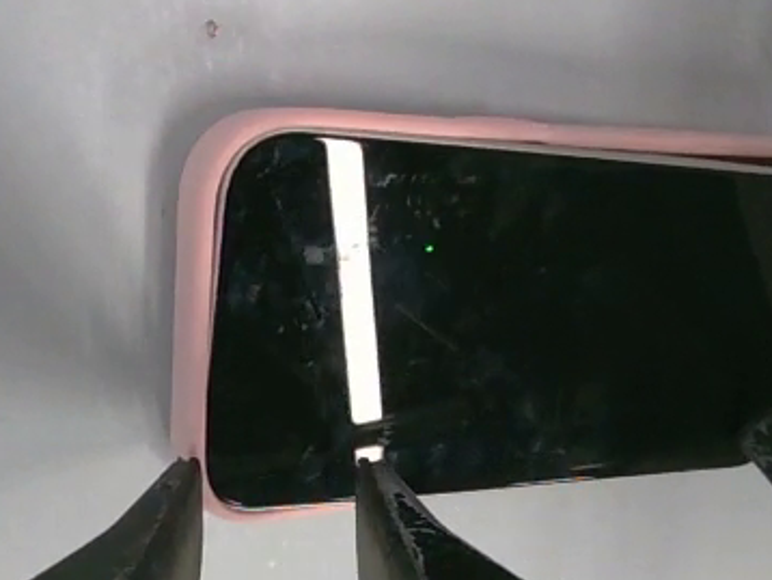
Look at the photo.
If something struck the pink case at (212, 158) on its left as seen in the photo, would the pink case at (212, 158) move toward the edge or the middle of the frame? the middle
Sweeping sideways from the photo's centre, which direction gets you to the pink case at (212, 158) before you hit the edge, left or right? left
